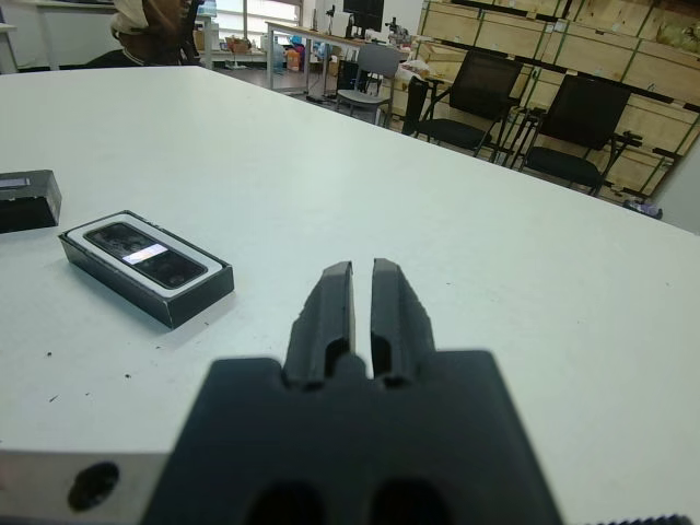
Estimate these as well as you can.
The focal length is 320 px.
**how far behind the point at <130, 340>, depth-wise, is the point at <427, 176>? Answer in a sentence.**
Taking the point at <130, 340> as the reference, the point at <427, 176> is farther away by 0.323 m.

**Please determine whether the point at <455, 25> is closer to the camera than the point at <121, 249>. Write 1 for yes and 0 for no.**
0

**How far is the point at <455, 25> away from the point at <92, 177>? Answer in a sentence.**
Taking depth into account, the point at <455, 25> and the point at <92, 177> are 3.163 m apart.

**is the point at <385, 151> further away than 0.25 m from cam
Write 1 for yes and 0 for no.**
1

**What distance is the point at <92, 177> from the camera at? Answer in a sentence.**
The distance between the lens and the point at <92, 177> is 0.317 m.

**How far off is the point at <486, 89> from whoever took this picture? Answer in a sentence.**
Relative to the camera, the point at <486, 89> sits at a depth of 2.385 m.

